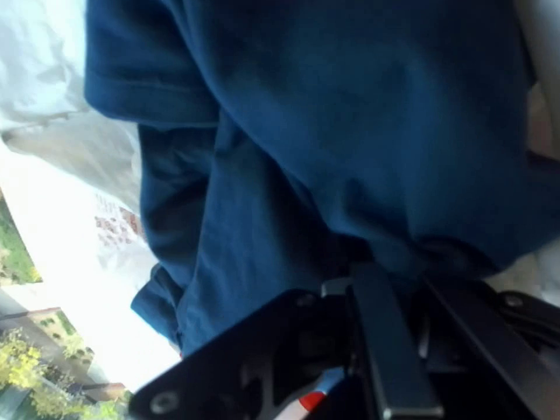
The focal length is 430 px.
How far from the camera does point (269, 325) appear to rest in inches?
4.17

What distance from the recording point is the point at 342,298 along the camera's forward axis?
12.9 centimetres

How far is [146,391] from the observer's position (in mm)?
84

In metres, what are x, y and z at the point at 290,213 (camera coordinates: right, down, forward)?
(0.004, 0.001, 0.166)

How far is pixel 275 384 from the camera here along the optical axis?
0.107 meters

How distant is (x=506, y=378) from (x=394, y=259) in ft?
0.226

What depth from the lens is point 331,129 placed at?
144mm

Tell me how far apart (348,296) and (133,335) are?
33.2 cm

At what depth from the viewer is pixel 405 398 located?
0.073m

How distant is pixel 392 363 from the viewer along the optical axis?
0.086 m

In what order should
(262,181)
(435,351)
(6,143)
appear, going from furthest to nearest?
(6,143), (262,181), (435,351)

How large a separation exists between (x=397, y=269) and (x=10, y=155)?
0.929ft

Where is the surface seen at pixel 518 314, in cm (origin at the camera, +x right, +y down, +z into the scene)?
(6.5, 2.8, 11.3)

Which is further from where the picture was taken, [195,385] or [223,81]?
[223,81]

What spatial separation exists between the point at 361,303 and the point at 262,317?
26mm

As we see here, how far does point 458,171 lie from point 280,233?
0.067 meters

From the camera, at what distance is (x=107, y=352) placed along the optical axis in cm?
43.7

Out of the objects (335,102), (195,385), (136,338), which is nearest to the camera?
(195,385)

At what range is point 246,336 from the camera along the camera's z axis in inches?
4.00

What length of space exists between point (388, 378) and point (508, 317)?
5.3 cm

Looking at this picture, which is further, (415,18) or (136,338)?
(136,338)

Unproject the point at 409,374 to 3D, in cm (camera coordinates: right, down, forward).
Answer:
(2.5, 3.2, 8.2)

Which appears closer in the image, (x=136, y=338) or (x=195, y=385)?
(x=195, y=385)
